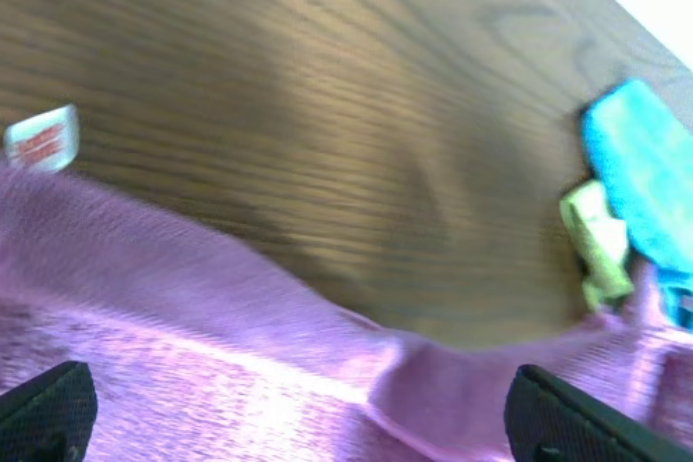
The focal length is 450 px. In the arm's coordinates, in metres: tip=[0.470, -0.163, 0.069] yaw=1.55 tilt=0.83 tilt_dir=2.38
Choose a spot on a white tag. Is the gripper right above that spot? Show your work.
White tag: pixel (39, 137)
Going straight down, the gripper lands at: (174, 347)
Error right in the picture ≈ -0.041 m
Error up in the picture ≈ 0.065 m
Picture right, in the arm's axes = (cos(yaw), sin(yaw)) = (cos(1.55), sin(1.55)) = (0.021, 1.000)
Picture up, in the arm's axes = (-sin(yaw), cos(yaw)) = (-1.000, 0.021)
Move = error right × picture right + error up × picture up = -0.041 × (0.021, 1.000) + 0.065 × (-1.000, 0.021) = (-0.066, -0.040) m
Target = tip + move = (0.470, -0.163) + (-0.066, -0.040) = (0.404, -0.203) m
Distance to move = √((-0.066)² + (-0.040)²) = 0.077 m
Lined up (within 0.02 m)? 0.077 ≥ 0.02, so no
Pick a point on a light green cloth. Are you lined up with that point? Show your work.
Light green cloth: pixel (596, 231)
Going straight down, the gripper lands at: (174, 347)
Error right in the picture ≈ 0.313 m
Error up in the picture ≈ 0.060 m
Picture right, in the arm's axes = (cos(yaw), sin(yaw)) = (cos(1.55), sin(1.55)) = (0.021, 1.000)
Picture up, in the arm's axes = (-sin(yaw), cos(yaw)) = (-1.000, 0.021)
Move = error right × picture right + error up × picture up = 0.313 × (0.021, 1.000) + 0.060 × (-1.000, 0.021) = (-0.053, 0.314) m
Target = tip + move = (0.470, -0.163) + (-0.053, 0.314) = (0.417, 0.151) m
Distance to move = √((-0.053)² + 0.314²) = 0.318 m
Lined up (within 0.02 m)? 0.318 ≥ 0.02, so no
